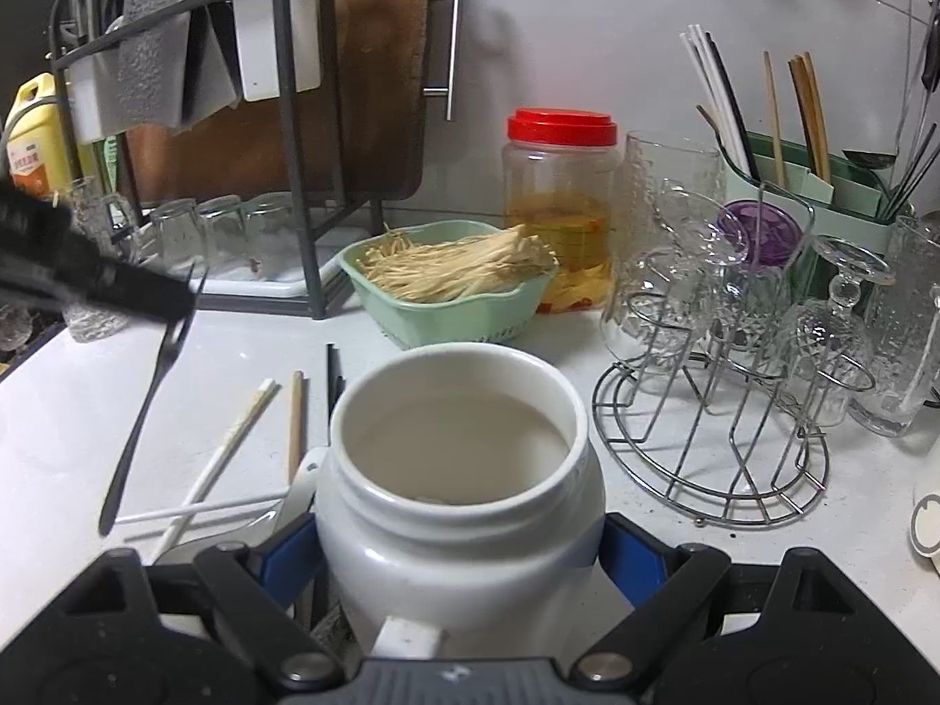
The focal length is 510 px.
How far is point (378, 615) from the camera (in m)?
0.11
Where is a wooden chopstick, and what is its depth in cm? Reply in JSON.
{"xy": [770, 84], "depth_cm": 29.9}
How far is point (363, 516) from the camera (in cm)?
9.8
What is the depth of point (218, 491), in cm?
27.1
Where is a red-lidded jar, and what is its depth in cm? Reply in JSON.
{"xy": [561, 158], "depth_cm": 35.9}
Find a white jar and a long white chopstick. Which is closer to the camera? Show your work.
White jar: pixel (490, 555), depth ≈ 9.7 cm
Long white chopstick: pixel (266, 392), depth ≈ 33.9 cm
Compare the depths: 9.7 < 33.9
Answer: white jar
